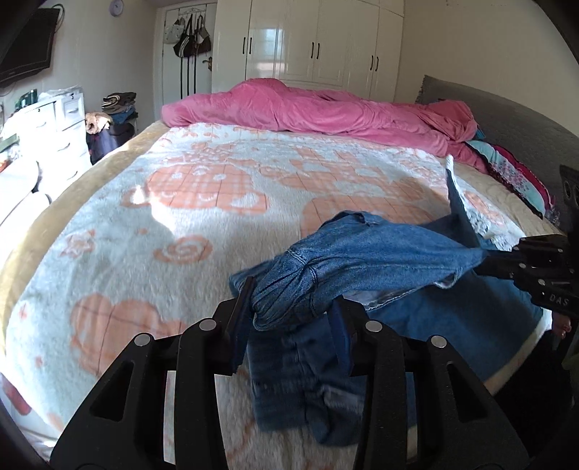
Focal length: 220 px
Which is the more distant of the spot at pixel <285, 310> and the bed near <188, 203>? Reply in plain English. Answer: Between the spot at pixel <285, 310> and the bed near <188, 203>, the one lying at greater depth is the bed near <188, 203>.
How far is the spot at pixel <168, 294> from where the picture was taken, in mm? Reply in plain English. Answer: In camera coordinates, the spot at pixel <168, 294> has a depth of 187 mm.
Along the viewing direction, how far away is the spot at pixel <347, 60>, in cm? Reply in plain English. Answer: The estimated depth of the spot at pixel <347, 60> from the camera is 206 cm.
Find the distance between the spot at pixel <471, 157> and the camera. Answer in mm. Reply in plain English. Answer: Relative to the camera, the spot at pixel <471, 157> sits at a depth of 883 mm.
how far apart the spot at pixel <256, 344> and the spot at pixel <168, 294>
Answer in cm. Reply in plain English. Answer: The spot at pixel <256, 344> and the spot at pixel <168, 294> sit about 11 cm from each other.
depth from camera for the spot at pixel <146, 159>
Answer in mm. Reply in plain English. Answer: The camera is separated from the spot at pixel <146, 159> by 452 mm.
